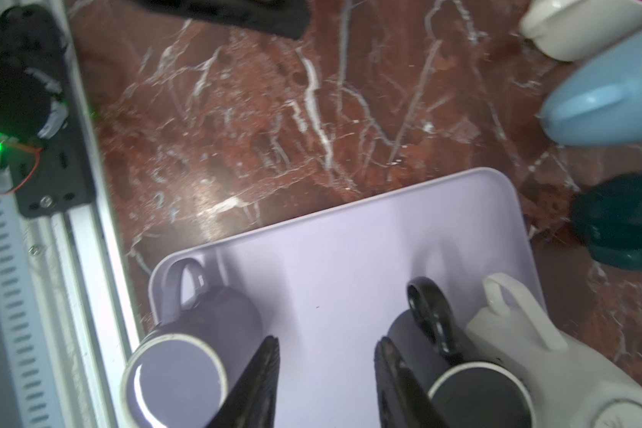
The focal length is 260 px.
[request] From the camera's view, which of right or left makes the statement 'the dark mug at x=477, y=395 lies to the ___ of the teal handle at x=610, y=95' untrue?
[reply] right
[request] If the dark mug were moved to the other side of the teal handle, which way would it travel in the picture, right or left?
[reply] right
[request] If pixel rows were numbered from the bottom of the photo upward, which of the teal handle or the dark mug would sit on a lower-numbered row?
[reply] the dark mug
